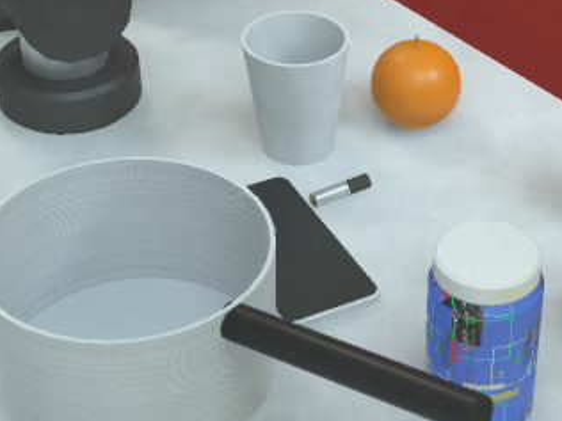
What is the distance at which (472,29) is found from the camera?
177.3cm

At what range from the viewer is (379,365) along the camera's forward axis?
0.817 m

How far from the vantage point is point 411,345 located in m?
0.998

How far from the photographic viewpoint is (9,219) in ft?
3.199

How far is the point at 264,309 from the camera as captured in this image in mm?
920

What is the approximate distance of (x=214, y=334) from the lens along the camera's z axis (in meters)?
0.886

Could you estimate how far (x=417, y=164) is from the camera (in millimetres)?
1151

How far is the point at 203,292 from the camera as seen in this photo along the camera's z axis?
1038 mm
